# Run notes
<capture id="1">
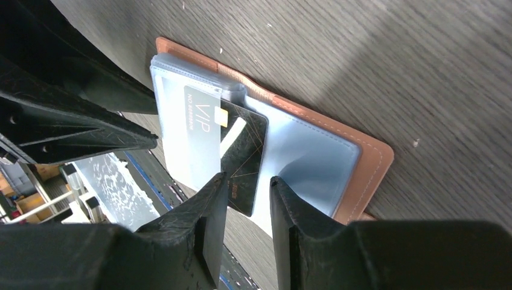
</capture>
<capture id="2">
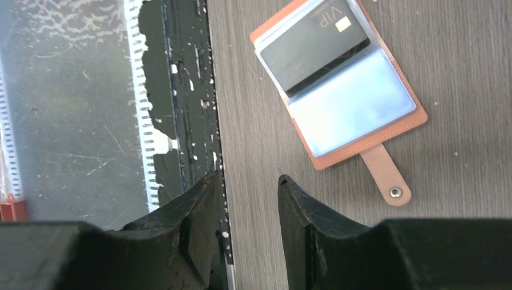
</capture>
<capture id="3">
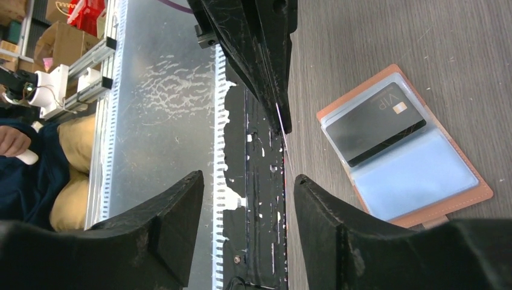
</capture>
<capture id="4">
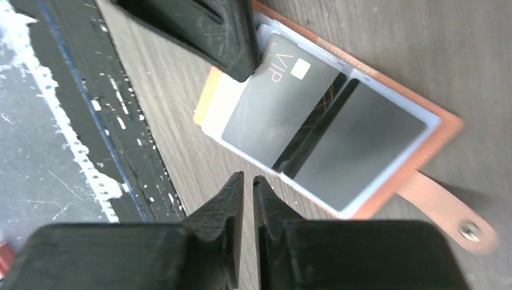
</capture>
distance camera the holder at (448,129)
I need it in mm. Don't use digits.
One hundred fifty-four millimetres.

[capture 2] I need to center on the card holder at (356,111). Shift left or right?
Right.

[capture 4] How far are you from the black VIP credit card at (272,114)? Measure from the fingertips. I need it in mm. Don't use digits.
Fifty-three millimetres.

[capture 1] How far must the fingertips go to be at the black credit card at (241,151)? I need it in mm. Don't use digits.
Seventeen millimetres.

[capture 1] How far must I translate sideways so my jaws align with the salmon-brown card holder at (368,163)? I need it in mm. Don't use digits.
Fifty-two millimetres right.

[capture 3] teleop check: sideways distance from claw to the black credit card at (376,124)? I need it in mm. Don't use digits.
One hundred thirty-three millimetres right.

